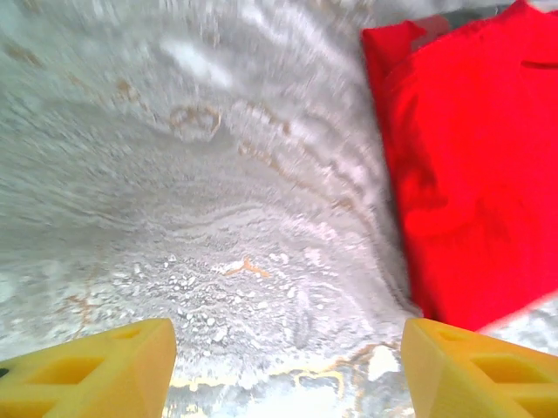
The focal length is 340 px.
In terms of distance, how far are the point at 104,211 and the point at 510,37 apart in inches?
7.85

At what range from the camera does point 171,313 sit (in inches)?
5.49

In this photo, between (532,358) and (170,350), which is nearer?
(532,358)

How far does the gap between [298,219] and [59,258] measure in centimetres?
10.1

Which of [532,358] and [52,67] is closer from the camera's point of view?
[532,358]

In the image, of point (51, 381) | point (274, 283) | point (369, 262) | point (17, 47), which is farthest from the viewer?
point (369, 262)

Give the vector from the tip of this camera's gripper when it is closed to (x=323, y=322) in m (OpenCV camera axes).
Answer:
(0.019, 0.022, 0.079)

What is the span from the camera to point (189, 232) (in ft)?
0.474

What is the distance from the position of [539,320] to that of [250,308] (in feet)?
0.781

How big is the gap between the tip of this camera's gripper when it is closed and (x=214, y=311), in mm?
64

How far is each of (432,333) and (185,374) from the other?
0.344 ft

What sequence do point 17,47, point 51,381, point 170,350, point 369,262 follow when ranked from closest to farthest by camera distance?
point 51,381, point 170,350, point 17,47, point 369,262

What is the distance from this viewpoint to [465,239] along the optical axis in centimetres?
17.6

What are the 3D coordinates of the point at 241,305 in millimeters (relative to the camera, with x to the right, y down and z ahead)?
(-19, 43, 153)

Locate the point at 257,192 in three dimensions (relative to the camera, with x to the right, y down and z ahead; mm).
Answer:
(-12, -8, 159)

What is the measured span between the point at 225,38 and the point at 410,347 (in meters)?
0.146

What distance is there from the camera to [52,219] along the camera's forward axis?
0.402ft

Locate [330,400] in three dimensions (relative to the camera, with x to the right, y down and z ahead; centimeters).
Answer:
(2.4, 9.6, 17.1)

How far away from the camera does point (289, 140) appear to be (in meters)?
0.169

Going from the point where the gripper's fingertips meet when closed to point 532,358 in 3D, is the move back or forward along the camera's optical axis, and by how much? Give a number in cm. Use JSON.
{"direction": "back", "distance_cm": 2.5}

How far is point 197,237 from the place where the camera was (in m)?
0.146

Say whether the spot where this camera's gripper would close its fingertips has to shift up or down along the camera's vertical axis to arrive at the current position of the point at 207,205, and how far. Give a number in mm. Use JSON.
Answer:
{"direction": "up", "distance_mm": 37}

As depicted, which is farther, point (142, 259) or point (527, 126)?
point (527, 126)

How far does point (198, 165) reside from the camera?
0.147m

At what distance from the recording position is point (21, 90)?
12.0cm

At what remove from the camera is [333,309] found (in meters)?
0.175
